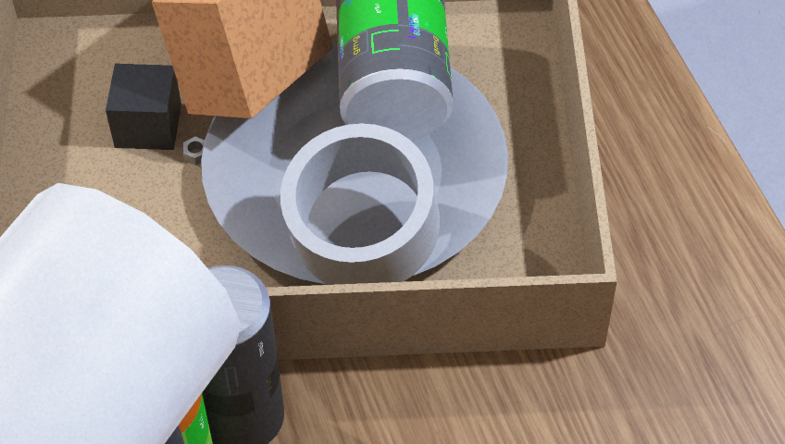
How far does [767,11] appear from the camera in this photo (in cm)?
210.5

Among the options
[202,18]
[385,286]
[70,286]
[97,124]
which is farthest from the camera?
[97,124]

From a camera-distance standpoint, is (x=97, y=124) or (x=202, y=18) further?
(x=97, y=124)

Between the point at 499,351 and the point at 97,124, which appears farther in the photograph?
the point at 97,124

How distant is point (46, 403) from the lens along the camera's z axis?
0.601 m

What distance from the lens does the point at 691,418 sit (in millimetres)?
1018

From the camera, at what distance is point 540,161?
1128 millimetres

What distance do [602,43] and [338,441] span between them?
367mm

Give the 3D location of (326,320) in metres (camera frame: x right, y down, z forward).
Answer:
(-0.040, 0.060, 1.008)

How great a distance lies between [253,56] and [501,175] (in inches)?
7.10

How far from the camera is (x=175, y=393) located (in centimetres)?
64.3

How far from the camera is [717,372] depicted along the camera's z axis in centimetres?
103.7

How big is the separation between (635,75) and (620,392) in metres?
0.257

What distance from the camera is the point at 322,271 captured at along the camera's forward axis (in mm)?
1031

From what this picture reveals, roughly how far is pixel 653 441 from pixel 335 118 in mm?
315

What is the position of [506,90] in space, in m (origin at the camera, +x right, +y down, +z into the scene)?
(0.080, -0.092, 1.164)

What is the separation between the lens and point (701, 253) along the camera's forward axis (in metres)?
1.088
